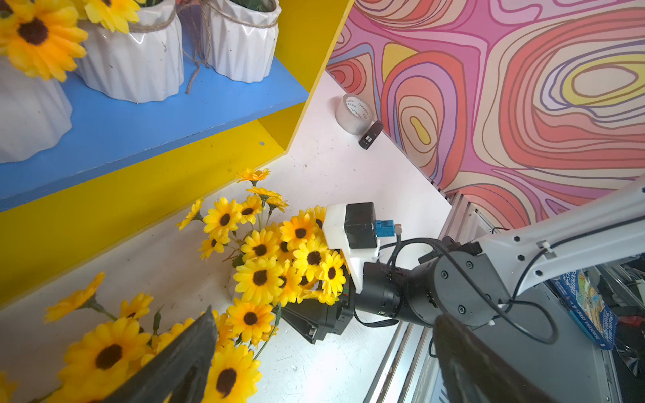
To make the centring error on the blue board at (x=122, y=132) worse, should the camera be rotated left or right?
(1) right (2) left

(1) right

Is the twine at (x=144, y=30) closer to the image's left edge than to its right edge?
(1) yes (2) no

(1) yes

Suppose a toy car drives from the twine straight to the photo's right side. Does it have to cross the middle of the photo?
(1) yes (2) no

(1) yes

